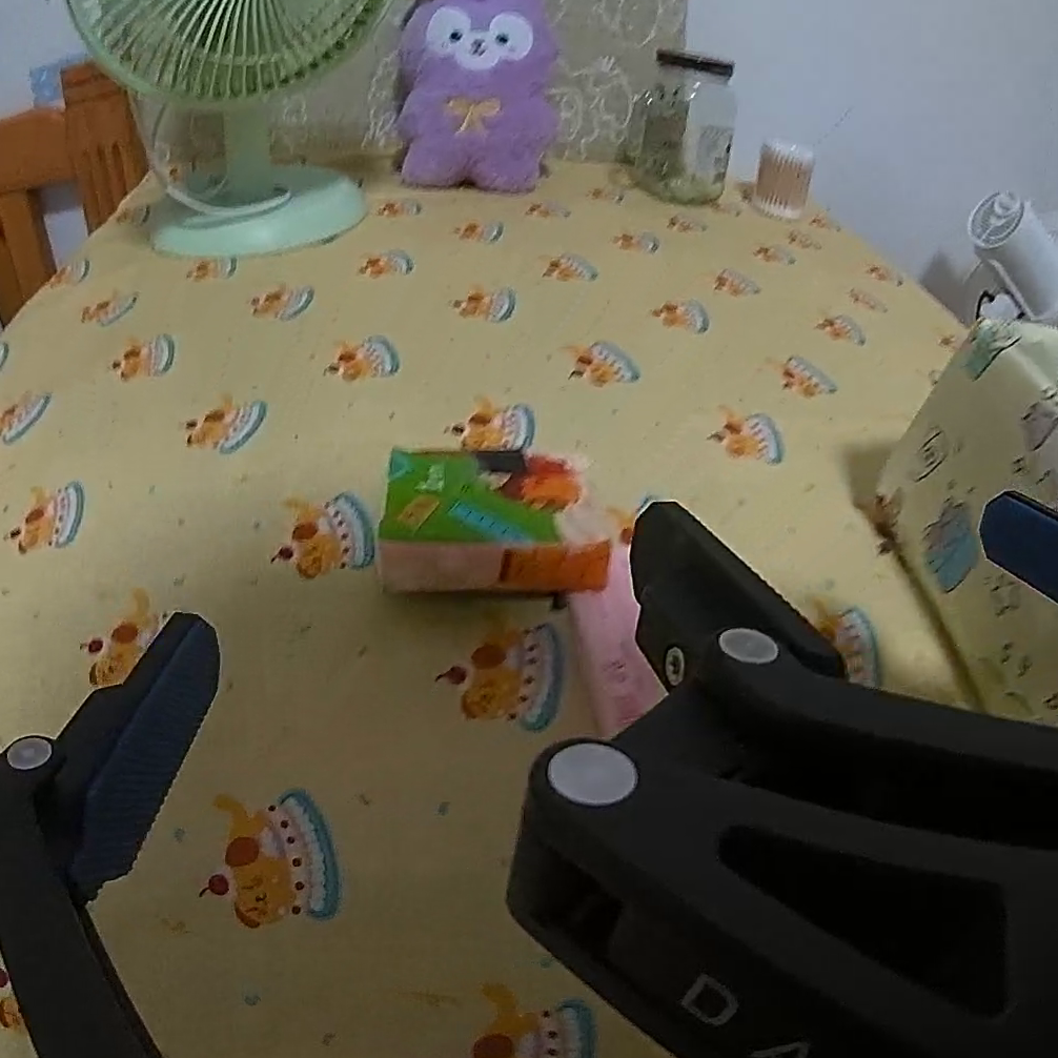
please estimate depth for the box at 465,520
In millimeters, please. The box at 465,520 sits about 194 millimeters away.
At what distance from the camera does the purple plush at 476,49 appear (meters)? Roughly 0.473 meters from the viewpoint.
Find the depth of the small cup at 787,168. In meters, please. About 0.509 meters from the camera.
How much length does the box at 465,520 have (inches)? Approximately 2.8 inches.
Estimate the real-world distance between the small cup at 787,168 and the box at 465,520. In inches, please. ~20.9 inches
